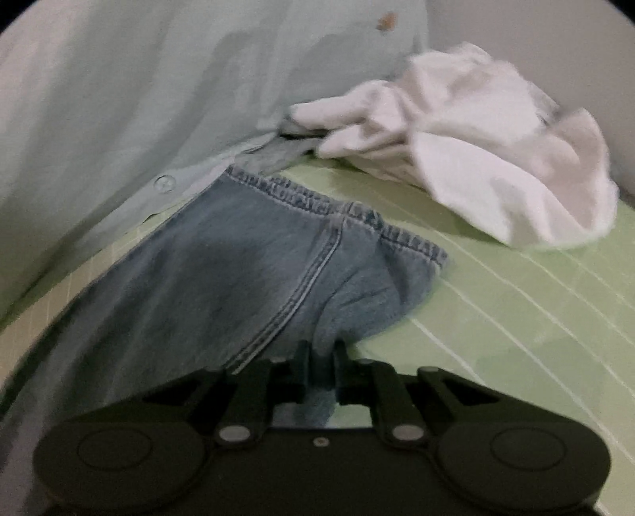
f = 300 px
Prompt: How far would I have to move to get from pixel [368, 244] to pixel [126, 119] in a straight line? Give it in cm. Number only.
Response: 26.5

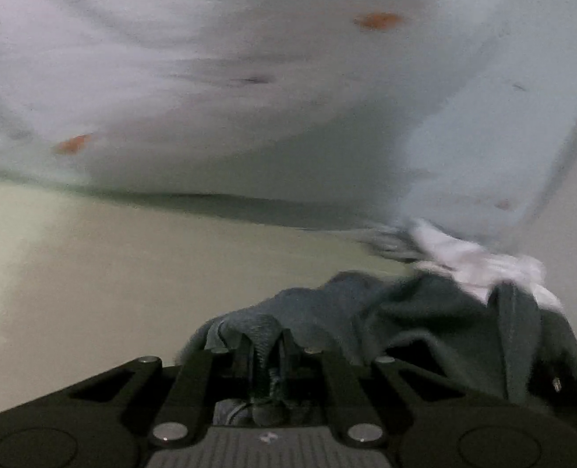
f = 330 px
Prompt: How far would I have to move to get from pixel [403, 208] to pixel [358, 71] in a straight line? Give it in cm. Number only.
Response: 26.8

